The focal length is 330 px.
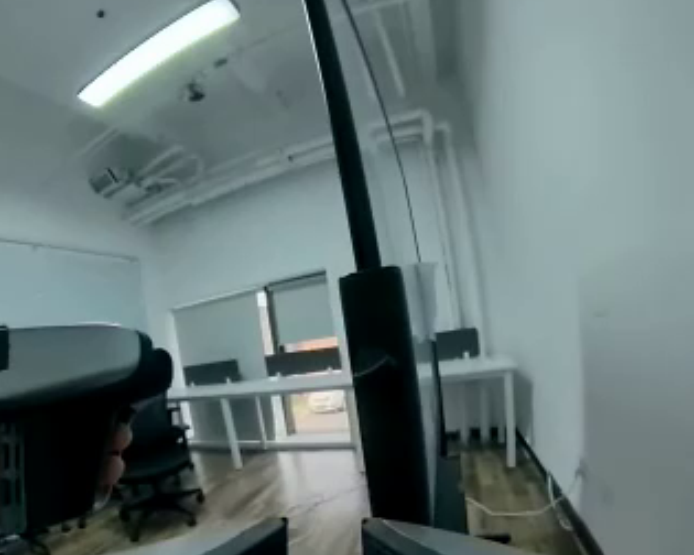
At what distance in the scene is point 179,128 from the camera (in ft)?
10.634

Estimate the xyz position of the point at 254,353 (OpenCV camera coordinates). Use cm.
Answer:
(-100.0, 79.9, 342.1)

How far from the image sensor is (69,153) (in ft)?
9.487

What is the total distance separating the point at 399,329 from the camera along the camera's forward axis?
18.6cm

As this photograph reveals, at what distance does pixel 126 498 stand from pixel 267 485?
1.210m

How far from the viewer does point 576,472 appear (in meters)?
1.233

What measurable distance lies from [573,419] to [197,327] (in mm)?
3684

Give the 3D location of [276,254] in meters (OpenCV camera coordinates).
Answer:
(-0.721, -0.249, 3.421)

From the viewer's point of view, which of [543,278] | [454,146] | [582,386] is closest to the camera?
[582,386]

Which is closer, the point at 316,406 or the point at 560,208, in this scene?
the point at 560,208

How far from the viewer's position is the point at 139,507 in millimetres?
1739

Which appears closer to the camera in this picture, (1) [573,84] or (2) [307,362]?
(1) [573,84]

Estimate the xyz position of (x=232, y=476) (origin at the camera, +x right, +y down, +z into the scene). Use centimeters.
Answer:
(-101.3, 171.6, 245.8)

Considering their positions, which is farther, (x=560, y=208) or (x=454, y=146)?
(x=454, y=146)

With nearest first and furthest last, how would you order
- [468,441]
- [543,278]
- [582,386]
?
[582,386] → [543,278] → [468,441]

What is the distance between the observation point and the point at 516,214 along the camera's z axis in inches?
83.28

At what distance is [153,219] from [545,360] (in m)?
4.099

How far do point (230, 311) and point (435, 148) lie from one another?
2.669 metres

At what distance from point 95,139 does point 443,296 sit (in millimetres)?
3326

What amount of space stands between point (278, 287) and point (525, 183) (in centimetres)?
243.2

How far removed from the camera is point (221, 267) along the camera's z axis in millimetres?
3584

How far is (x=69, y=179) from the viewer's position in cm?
290.6

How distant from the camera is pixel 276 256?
11.219ft
